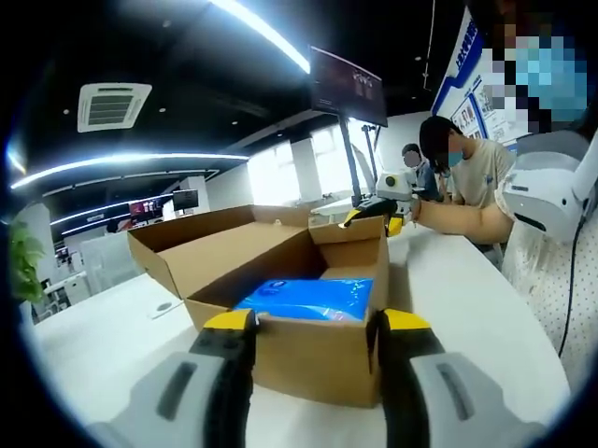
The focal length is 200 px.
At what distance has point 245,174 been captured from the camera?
524.7cm

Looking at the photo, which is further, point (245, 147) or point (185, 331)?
point (245, 147)

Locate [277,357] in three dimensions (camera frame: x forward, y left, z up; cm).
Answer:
(10.4, 2.3, -8.4)

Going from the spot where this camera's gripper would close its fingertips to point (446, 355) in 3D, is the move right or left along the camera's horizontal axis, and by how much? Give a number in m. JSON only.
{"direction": "right", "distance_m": 0.058}

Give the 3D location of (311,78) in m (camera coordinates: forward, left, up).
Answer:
(0.663, 0.004, 0.631)

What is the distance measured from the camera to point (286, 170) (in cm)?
495.2

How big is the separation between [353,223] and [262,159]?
534.6cm

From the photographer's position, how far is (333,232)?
359mm

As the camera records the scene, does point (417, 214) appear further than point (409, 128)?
No

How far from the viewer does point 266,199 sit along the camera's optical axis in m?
5.201

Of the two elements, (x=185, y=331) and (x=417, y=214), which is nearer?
(x=185, y=331)

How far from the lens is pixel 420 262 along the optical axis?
0.330m

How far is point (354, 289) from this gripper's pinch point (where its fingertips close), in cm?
5.9

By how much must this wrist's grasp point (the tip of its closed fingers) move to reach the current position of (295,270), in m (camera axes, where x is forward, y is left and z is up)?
(0.164, 0.023, -0.014)

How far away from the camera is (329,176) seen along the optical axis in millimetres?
4699

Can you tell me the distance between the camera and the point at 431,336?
0.073m

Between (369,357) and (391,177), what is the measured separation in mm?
367

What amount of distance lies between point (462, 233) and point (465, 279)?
23.0cm

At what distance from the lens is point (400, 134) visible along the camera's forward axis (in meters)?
4.121

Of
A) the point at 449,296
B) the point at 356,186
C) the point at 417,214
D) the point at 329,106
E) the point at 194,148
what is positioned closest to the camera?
the point at 449,296

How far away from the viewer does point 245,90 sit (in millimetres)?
2327

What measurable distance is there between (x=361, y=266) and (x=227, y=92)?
3097 millimetres

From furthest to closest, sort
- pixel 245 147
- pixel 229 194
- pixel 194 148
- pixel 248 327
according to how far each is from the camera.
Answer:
1. pixel 229 194
2. pixel 245 147
3. pixel 194 148
4. pixel 248 327

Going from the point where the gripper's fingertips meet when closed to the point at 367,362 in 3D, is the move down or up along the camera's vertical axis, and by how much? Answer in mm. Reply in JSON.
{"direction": "down", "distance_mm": 21}

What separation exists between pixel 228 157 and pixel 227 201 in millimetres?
1435

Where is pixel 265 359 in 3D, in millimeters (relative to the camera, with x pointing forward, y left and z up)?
(109, 32, -90)

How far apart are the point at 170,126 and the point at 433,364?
3.693 m
